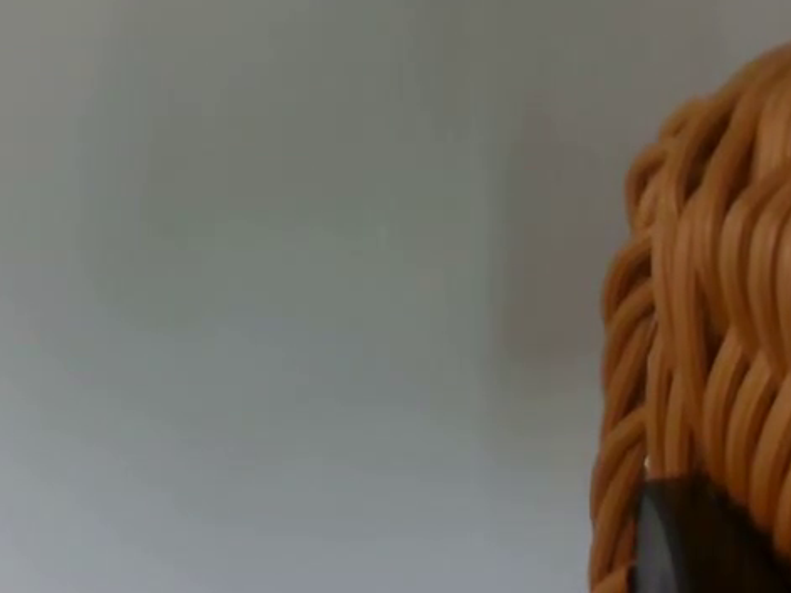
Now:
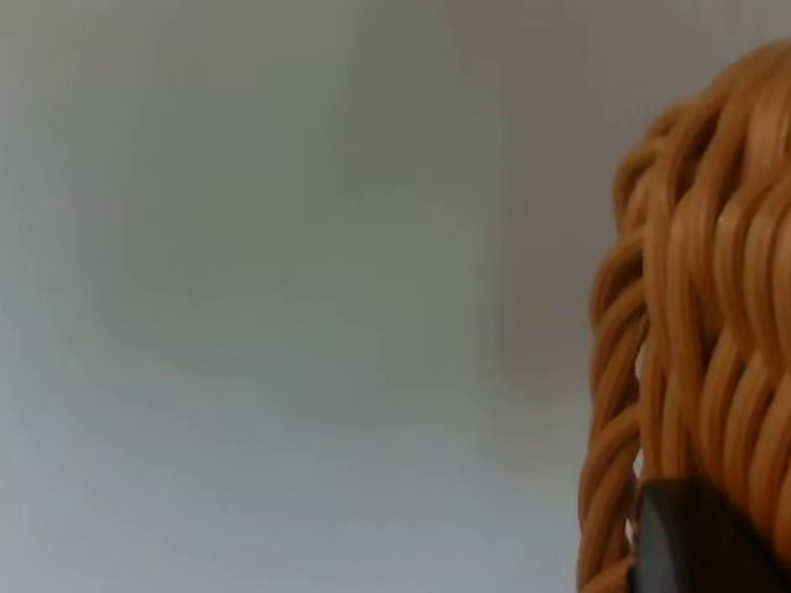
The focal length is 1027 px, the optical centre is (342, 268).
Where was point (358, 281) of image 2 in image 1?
[267, 241]
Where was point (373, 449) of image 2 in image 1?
[309, 410]
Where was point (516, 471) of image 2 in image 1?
[469, 415]
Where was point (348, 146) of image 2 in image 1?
[235, 102]
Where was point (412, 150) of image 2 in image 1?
[307, 97]
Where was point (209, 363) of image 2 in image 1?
[115, 343]
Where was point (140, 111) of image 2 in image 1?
out of view
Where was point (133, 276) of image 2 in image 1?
[17, 263]
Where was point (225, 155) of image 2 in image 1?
[99, 126]
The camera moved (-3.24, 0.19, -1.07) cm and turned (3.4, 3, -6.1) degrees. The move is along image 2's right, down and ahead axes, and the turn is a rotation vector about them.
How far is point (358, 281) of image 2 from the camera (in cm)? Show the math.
In image 1: (267, 241)
Lens distortion: small
With the camera's turn undone = (267, 241) rotated by (-3.4, -3, 6.1) degrees = (213, 291)
Shift in x = 213 − 358 = -145 px
Pixels from centre = 213 − 342 = -129 px
Depth = (focal length × move right − pixels from centre × move ahead) ÷ shift = (1027 × (-3.24) − (-129) × (-1.07)) ÷ (-145) = (-3327.48 − 138.03) ÷ (-145) = -3465.51 ÷ (-145) = 23.9 cm
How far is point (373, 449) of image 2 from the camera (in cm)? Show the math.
In image 1: (309, 410)
Lens distortion: small
With the camera's turn undone = (309, 410) rotated by (-3.4, -3, 6.1) degrees = (236, 466)
Shift in x = 236 − 373 = -137 px
Pixels from centre = 236 − 342 = -106 px
Depth = (focal length × move right − pixels from centre × move ahead) ÷ shift = (1027 × (-3.24) − (-106) × (-1.07)) ÷ (-137) = (-3327.48 − 113.42) ÷ (-137) = -3440.9 ÷ (-137) = 25.1 cm
